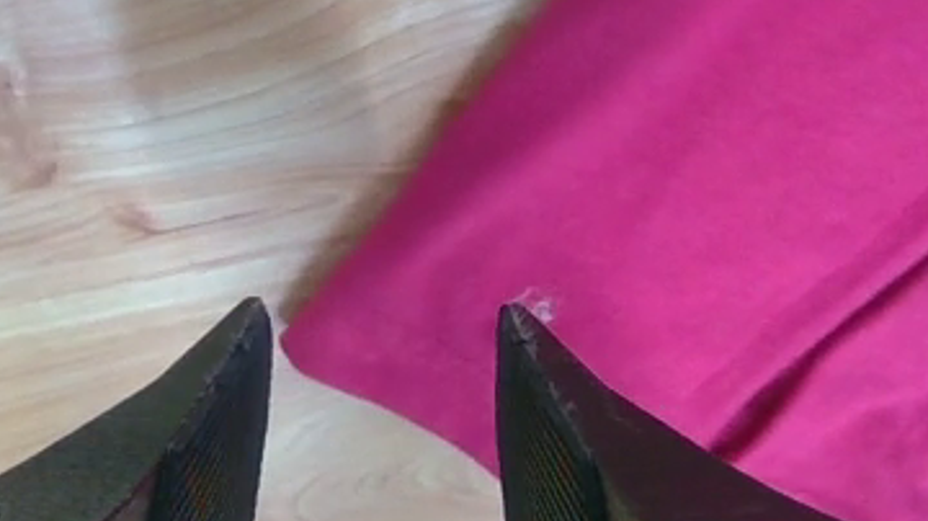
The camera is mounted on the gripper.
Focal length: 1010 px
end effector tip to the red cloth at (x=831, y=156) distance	4.0 inches
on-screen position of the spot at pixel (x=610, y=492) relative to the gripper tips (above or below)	below
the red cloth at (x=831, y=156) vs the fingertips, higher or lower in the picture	higher
